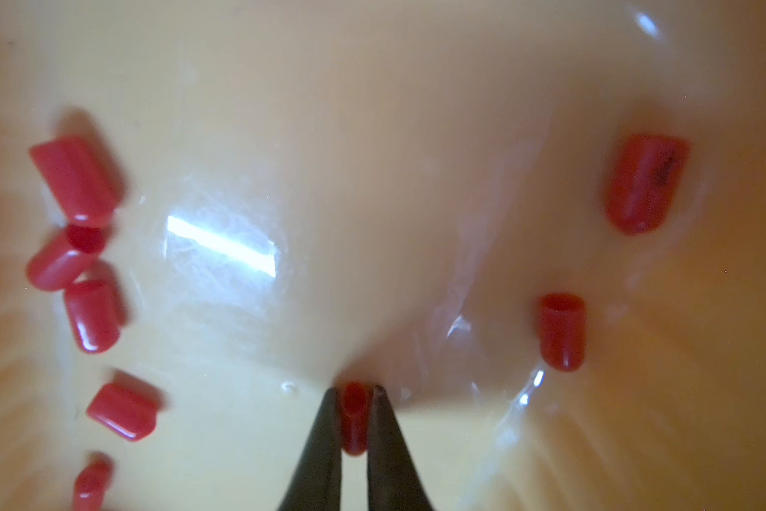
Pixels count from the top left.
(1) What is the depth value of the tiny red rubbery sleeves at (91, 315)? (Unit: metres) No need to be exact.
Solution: 0.08 metres, roughly.
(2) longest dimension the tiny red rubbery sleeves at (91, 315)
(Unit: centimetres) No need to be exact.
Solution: Roughly 2 centimetres at its longest.
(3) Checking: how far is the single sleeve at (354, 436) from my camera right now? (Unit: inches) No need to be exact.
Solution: 3 inches or so.
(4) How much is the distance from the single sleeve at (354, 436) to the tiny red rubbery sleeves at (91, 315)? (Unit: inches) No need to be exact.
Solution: The distance is about 3 inches.
